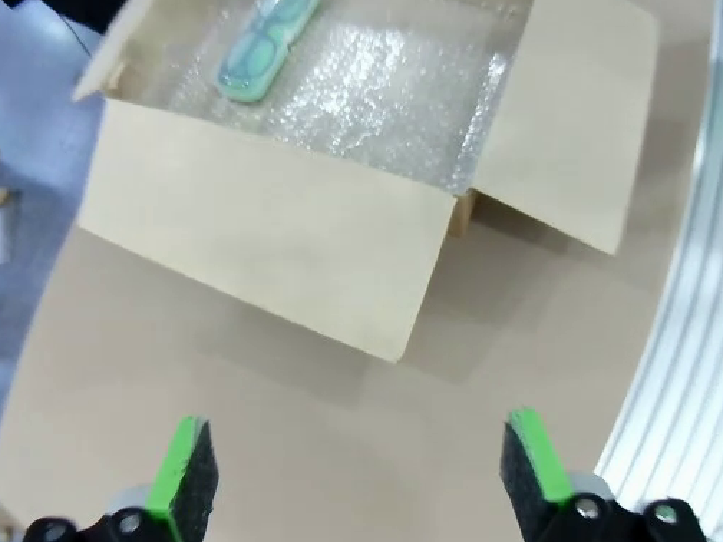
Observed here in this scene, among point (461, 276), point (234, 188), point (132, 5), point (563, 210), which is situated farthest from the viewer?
point (132, 5)

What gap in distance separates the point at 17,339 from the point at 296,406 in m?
1.638

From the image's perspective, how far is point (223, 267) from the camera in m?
0.405

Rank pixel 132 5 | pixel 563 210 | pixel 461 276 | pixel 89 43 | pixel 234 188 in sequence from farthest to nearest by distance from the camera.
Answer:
pixel 89 43 > pixel 132 5 > pixel 461 276 > pixel 234 188 > pixel 563 210

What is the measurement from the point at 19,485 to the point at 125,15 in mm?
552

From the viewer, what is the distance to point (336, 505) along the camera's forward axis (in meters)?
0.417

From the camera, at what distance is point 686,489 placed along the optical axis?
0.474 meters

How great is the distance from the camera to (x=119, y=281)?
1.645ft

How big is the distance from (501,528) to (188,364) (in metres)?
0.318

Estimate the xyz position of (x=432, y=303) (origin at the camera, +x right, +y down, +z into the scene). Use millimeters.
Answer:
(60, 27, 438)

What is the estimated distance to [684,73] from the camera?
1.434 ft

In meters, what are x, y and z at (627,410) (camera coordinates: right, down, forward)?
(0.296, 0.153, 0.511)

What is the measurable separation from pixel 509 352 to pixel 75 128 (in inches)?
74.83

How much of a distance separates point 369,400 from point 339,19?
0.388 m

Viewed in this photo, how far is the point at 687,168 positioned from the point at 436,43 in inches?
10.77

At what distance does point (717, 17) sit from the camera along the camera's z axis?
59.1 cm

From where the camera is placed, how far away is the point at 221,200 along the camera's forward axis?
1.324 ft

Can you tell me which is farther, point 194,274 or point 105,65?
point 105,65

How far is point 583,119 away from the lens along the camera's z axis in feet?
1.168

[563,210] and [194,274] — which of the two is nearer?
[563,210]

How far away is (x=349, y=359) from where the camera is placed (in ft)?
1.448

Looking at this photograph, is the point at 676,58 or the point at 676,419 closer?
the point at 676,58

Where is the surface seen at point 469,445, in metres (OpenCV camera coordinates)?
(0.090, 0.144, 0.408)
